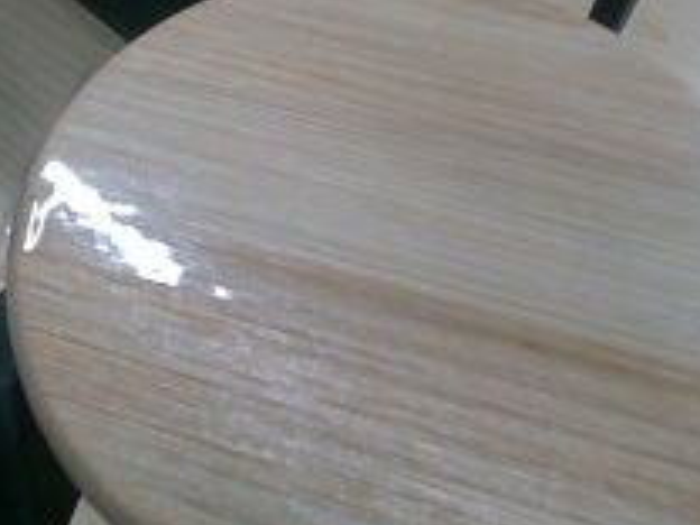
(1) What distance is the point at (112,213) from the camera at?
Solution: 7.2 cm.
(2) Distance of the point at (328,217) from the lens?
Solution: 7.3 cm.
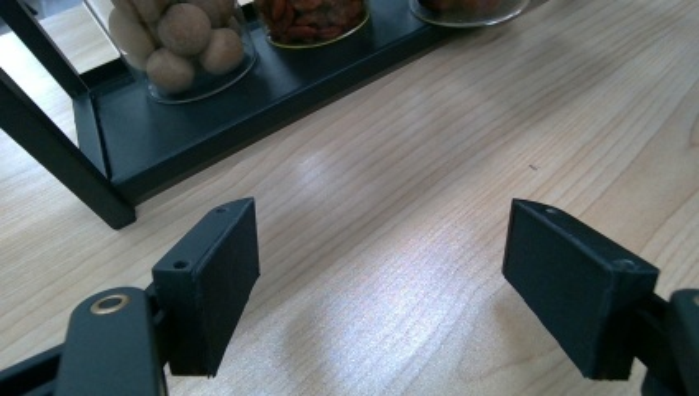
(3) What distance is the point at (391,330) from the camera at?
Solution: 15.9 cm.
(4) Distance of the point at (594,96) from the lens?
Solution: 23.2 cm.
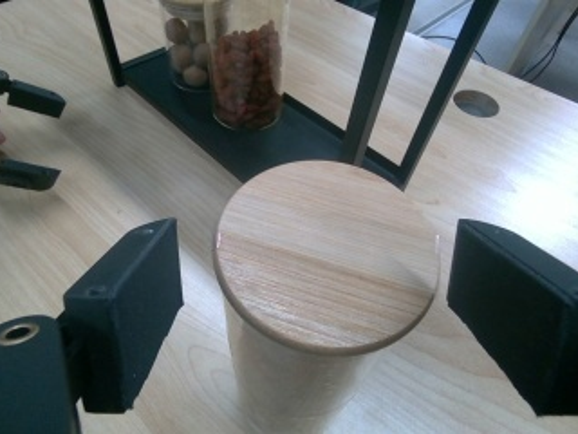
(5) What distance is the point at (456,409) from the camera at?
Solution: 22.5 cm.
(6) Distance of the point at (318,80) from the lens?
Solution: 43.3 cm.
